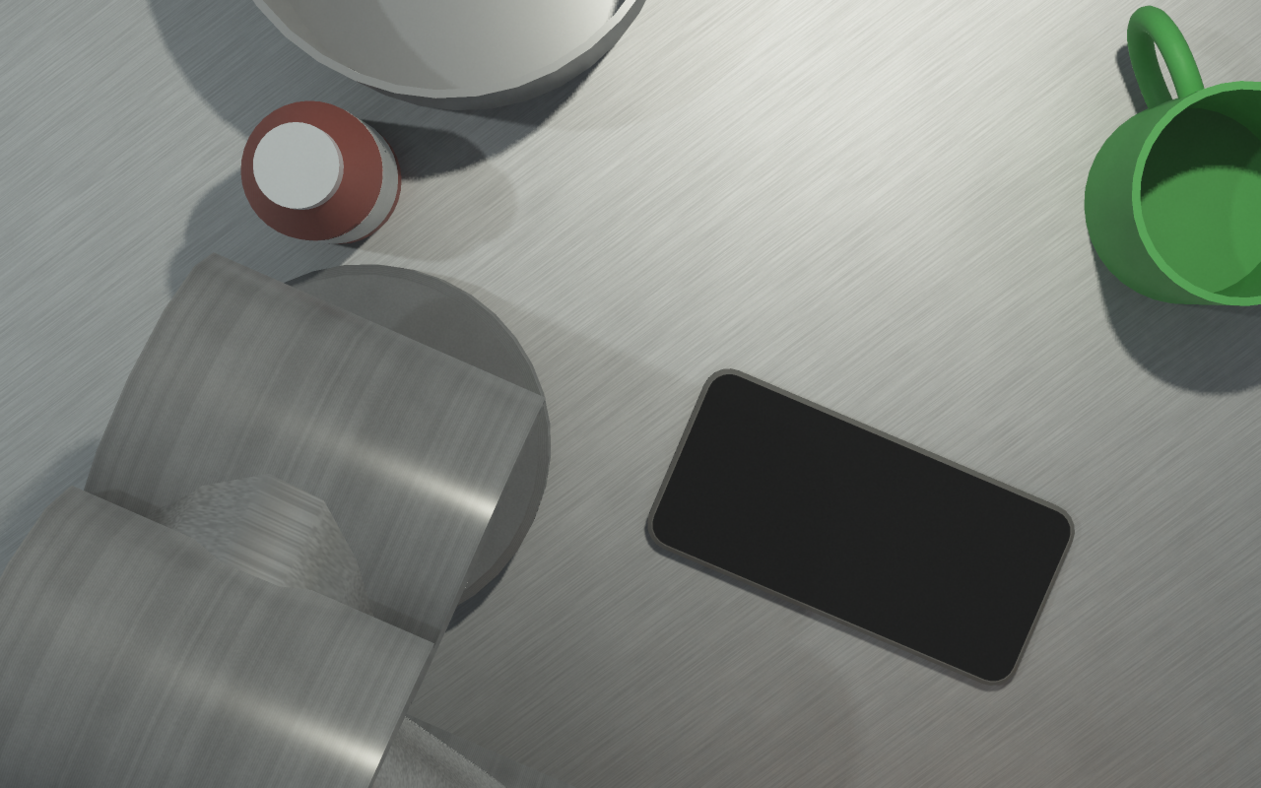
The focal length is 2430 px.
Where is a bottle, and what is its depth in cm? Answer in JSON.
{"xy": [320, 173], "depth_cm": 84.6}
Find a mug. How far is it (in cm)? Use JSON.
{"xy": [1180, 180], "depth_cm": 96.1}
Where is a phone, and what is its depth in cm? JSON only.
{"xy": [860, 527], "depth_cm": 96.3}
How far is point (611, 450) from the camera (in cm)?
97.0
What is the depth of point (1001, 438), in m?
0.969
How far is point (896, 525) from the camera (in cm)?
96.3
